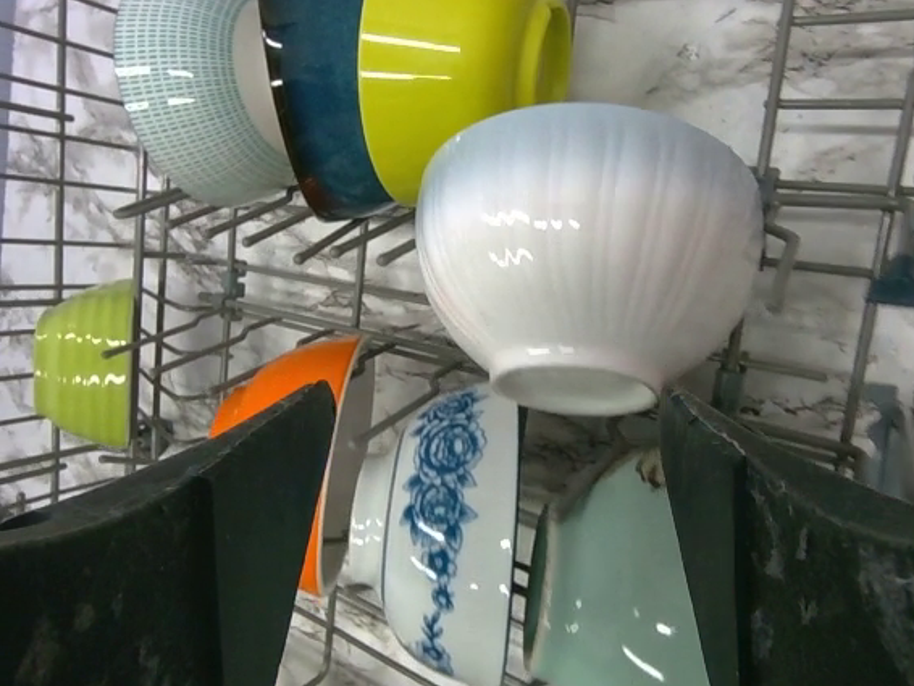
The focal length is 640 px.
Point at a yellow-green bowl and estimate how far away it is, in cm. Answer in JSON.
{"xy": [83, 389], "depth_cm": 35.8}
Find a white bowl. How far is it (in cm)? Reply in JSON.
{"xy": [588, 234], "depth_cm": 16.5}
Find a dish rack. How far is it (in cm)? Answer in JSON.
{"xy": [201, 341], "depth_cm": 46.1}
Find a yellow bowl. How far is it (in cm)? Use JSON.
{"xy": [467, 41], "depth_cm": 20.3}
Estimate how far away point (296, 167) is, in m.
0.227
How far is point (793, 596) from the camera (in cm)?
7.6
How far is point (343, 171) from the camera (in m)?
0.237
